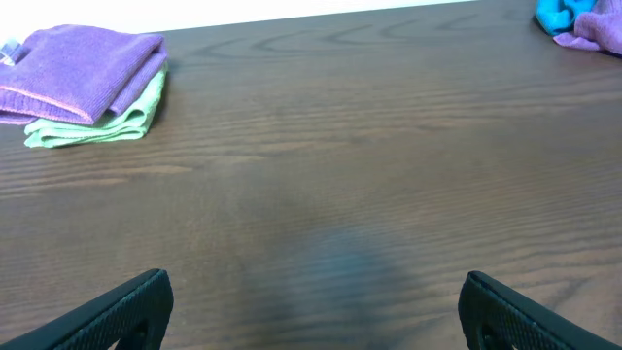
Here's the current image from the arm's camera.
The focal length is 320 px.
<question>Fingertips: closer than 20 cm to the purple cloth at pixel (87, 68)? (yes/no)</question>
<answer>No.</answer>
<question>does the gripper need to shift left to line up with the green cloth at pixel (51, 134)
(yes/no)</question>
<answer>Yes.</answer>
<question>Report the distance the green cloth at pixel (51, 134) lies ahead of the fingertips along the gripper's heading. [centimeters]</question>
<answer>23.2</answer>
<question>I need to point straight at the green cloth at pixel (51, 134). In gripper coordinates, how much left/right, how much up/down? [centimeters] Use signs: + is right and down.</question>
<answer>[-26.6, 3.0]</answer>
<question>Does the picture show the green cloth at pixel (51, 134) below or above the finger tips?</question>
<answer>Above.</answer>
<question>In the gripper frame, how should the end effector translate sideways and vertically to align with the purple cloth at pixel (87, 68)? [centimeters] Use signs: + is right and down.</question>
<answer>[-24.1, -2.8]</answer>
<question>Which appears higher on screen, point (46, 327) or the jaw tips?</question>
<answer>The jaw tips.</answer>
